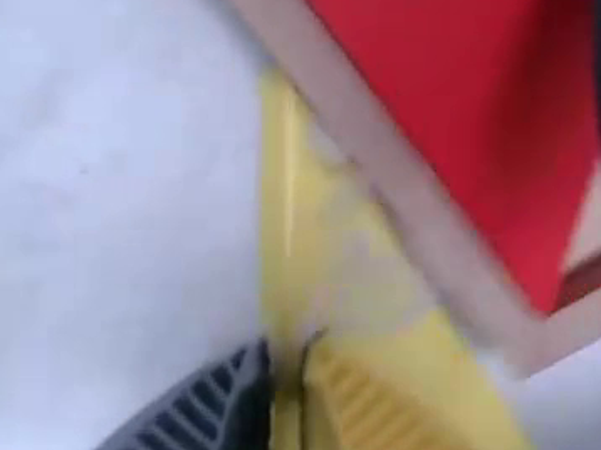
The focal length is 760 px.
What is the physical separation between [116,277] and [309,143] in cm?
4.2

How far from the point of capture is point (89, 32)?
12.1 cm

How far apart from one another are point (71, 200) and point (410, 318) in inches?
2.44

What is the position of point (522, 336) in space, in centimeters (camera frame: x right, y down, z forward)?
(4.1, 2.0, 13.9)

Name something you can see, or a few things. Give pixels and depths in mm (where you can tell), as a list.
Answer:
- red triangle (442, 24)
- square wooden tray (366, 163): 125 mm

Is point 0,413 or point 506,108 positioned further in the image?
point 0,413

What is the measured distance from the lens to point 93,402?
0.490 feet

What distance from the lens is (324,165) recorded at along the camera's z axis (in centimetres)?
12.8

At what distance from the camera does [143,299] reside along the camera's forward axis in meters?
0.137

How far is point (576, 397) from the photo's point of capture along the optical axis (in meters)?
0.144

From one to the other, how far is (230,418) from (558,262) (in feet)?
0.202

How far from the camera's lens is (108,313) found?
0.457 feet

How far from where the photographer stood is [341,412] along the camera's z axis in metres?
0.111

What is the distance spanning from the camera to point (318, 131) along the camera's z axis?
0.127 meters

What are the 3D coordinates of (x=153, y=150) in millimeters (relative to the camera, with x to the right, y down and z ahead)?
(-24, -12, 127)

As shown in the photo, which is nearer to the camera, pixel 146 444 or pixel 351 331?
pixel 146 444
